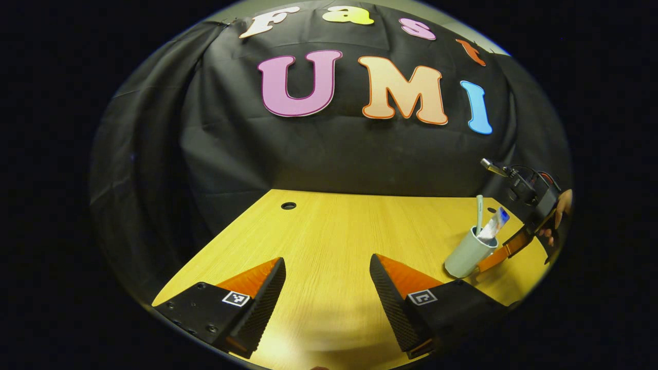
The spot at <440, 161> and the spot at <250, 295>: which of them is farther from the lens? Looks like the spot at <440, 161>.
What depth does the camera see the spot at <226, 251> at? Measure in inches. 12.9 inches or so.
Estimate, in the real 3D scene, the distance from the spot at <404, 193> to the spot at <396, 84>. Measure in inches. Straight line: 19.7 inches.
Which is nearest the camera out of the spot at <396, 84> and the spot at <404, 193>? The spot at <396, 84>, it seems.
Which has the larger distance to the camera, the spot at <198, 235> or the spot at <324, 92>? Probably the spot at <198, 235>.
How far do you reckon the spot at <440, 161> is from the spot at <226, 251>? Measure in inches. Estimated: 31.5 inches.
how far away is the spot at <324, 92> from the spot at <250, 295>
Measure in inches. Straight line: 24.7 inches.
